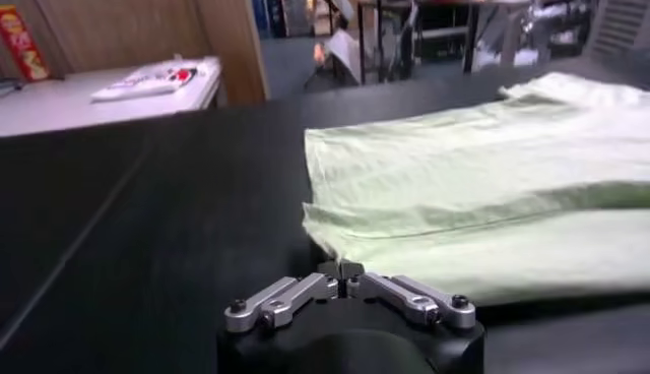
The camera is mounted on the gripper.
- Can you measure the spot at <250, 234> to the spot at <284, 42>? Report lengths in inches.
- 227 in
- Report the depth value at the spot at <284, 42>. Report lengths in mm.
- 5504 mm
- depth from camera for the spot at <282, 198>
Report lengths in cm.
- 37 cm
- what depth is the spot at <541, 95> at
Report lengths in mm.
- 496 mm
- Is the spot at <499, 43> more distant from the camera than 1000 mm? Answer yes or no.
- yes
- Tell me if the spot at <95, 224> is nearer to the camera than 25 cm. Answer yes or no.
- no
